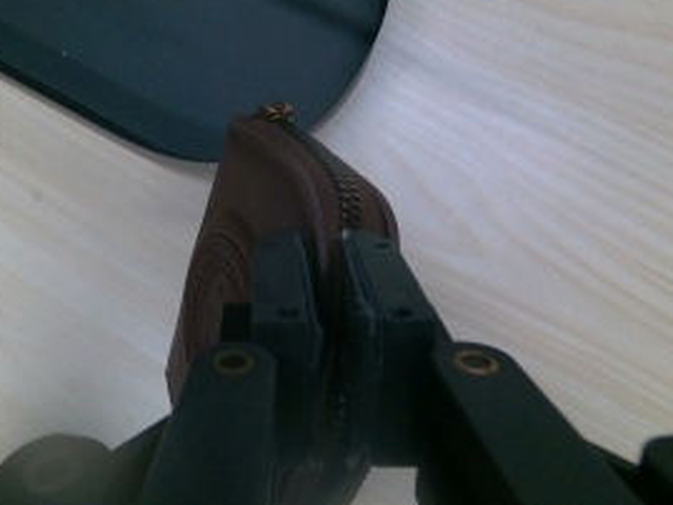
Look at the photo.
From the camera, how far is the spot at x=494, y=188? 26 cm.
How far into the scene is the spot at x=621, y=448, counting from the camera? 28 cm.
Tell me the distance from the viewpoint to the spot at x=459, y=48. 25 cm.
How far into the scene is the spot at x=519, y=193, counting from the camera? 26 cm.
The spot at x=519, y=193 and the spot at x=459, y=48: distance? 7 cm.
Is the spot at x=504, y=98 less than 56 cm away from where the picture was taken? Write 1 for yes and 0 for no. 1
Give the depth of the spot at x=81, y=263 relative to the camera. 26 cm.
